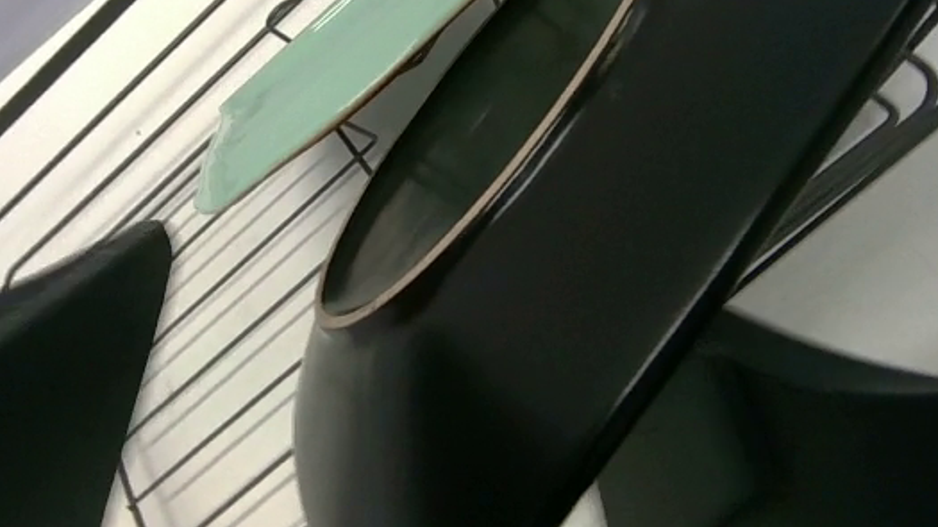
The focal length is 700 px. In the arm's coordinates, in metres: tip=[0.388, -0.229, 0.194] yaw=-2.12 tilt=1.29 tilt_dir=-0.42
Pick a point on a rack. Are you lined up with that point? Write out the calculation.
Rack: at (890, 129)
Going straight down, the gripper lands at: (536, 340)
Error right in the picture ~ 0.142 m
Error up in the picture ~ 0.071 m
Picture right, in the arm's axes = (cos(yaw), sin(yaw)) = (cos(-2.12), sin(-2.12)) = (-0.522, -0.853)
Picture up, in the arm's axes = (-sin(yaw), cos(yaw)) = (0.853, -0.522)
Move = error right * picture right + error up * picture up = 0.142 * (-0.522, -0.853) + 0.071 * (0.853, -0.522) = (-0.014, -0.158) m
Goal = tip + move = (0.388, -0.229) + (-0.014, -0.158) = (0.374, -0.387) m
Distance to move = sqrt((-0.014)**2 + (-0.158)**2) = 0.159 m
Lined up (within 0.02 m)? 0.159 >= 0.02, so no
